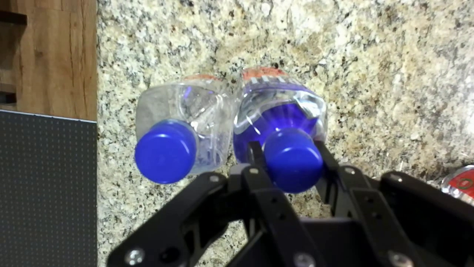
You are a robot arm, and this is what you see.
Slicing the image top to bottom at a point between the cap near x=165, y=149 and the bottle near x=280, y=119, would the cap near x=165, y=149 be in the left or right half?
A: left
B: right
A
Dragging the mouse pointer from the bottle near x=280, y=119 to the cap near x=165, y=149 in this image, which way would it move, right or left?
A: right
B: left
B
